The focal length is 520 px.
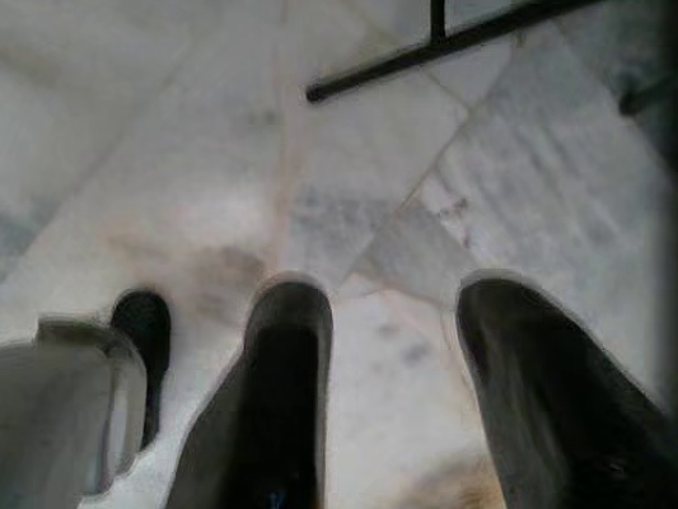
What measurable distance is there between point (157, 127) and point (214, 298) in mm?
212

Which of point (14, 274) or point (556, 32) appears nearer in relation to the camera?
point (14, 274)

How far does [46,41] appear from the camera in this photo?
57.4cm

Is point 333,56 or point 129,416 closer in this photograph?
point 129,416

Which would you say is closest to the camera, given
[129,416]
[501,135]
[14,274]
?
[129,416]

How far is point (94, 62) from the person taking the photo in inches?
23.03

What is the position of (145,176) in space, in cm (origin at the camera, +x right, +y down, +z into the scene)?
(-22.8, -9.2, 59.9)

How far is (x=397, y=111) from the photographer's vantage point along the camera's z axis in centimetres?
64.9

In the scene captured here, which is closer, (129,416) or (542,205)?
(129,416)

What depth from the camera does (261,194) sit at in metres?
0.623

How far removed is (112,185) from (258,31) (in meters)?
0.252

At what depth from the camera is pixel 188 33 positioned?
1.971 feet

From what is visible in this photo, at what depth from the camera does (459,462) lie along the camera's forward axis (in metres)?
0.676

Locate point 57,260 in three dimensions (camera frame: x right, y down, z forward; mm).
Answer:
(-328, 7, 586)

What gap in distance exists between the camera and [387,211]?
651 millimetres

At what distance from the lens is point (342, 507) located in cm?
65.3

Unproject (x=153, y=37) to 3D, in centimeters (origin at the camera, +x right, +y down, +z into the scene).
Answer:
(-21.7, -25.3, 59.5)

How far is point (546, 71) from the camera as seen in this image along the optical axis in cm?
68.4

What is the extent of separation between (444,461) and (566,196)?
1.260ft

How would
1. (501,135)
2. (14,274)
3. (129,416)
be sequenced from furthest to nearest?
(501,135) > (14,274) > (129,416)

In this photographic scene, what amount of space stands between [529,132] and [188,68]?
0.437 m

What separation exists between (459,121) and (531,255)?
198mm

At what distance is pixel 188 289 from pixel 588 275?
52.4cm
